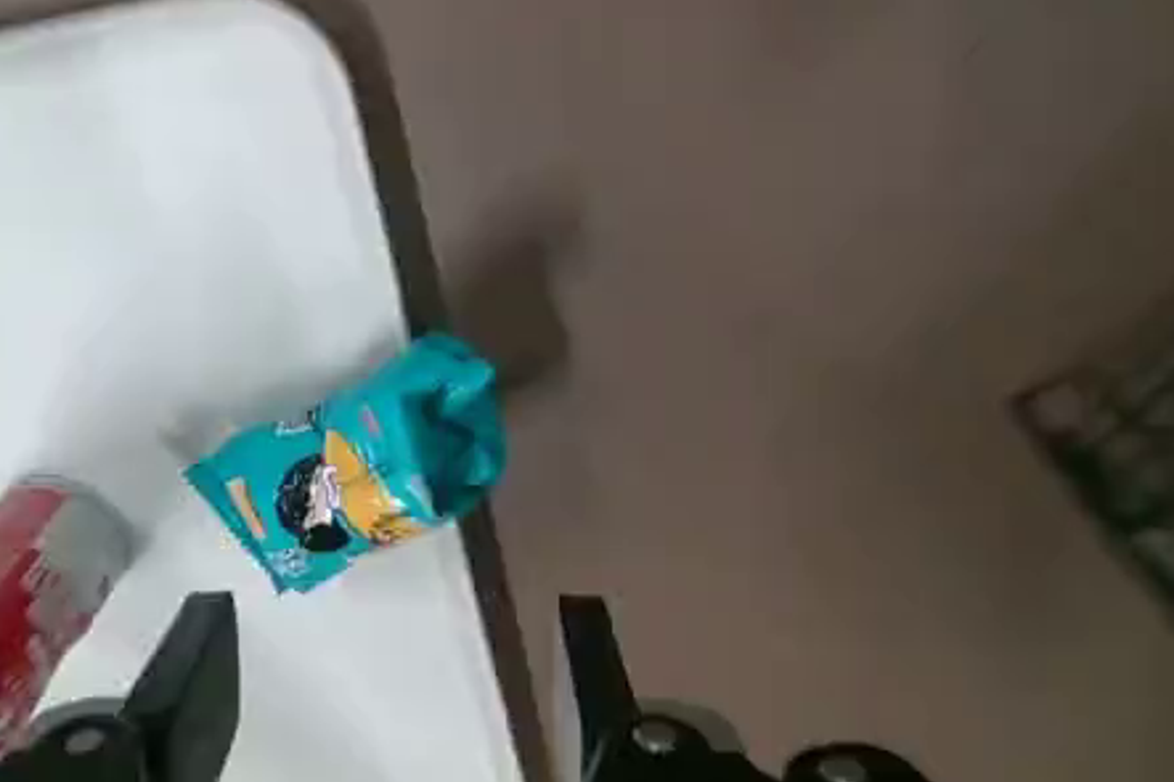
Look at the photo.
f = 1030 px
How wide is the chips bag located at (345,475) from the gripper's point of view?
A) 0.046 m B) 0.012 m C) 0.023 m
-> A
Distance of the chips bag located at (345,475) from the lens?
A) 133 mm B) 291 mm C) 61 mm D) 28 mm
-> B
